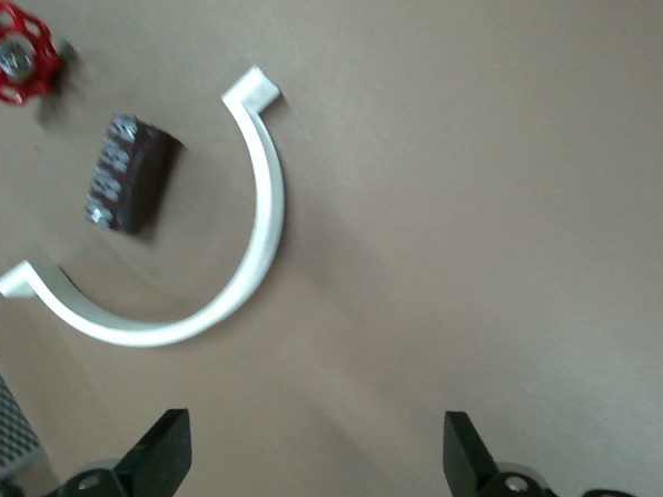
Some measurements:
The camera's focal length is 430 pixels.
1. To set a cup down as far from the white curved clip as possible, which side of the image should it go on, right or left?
Right.
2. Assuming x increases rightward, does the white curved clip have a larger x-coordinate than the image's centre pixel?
No.
